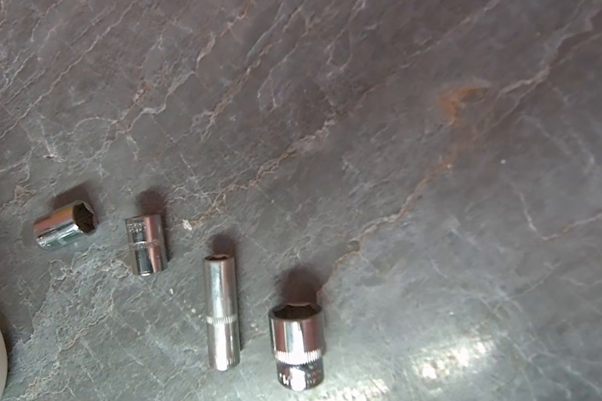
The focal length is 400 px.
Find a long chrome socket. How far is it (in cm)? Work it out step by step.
Position in the image: (221, 314)
Edges: (217, 254), (225, 370)
Apparent span = sqrt((225 - 217)^2 + (370 - 254)^2) = 116 px
Physical span ≈ 5.0 cm
Distance = focal length * physical span / apparent span = 400 * 5.0 / 116 = 17.2 cm
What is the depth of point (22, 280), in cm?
21.8
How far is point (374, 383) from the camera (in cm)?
18.1
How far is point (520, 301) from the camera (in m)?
0.165
